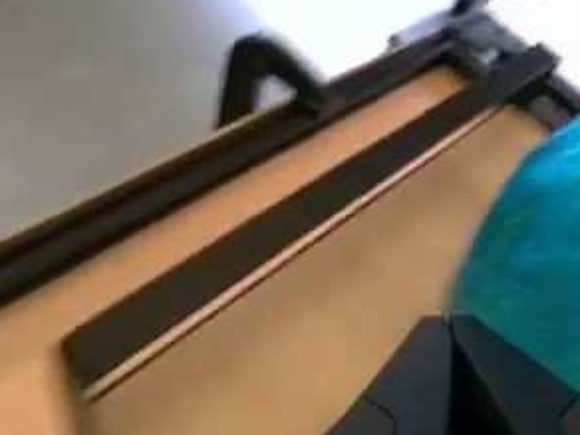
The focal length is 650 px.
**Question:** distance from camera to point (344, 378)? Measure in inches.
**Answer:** 13.0 in

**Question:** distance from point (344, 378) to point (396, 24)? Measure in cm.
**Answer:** 182.2 cm

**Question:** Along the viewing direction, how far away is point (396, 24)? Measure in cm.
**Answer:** 199.1 cm

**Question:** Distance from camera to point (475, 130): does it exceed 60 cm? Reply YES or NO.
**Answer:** NO

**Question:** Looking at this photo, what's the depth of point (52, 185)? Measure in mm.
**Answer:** 1353 mm

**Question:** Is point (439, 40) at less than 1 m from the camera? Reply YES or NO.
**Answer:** YES

